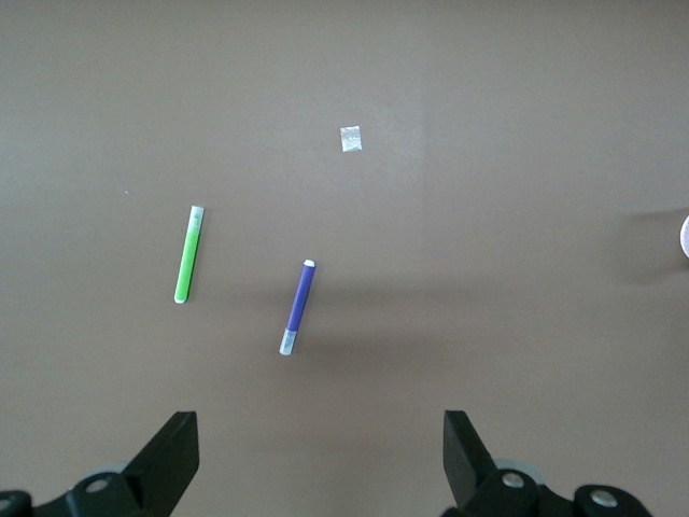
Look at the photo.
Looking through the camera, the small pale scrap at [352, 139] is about 526 millimetres away.
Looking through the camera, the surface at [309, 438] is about 583 millimetres away.
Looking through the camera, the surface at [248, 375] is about 575 millimetres away.
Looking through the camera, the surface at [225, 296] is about 561 millimetres away.
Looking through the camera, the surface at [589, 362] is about 552 millimetres away.
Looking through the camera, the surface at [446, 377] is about 563 millimetres away.
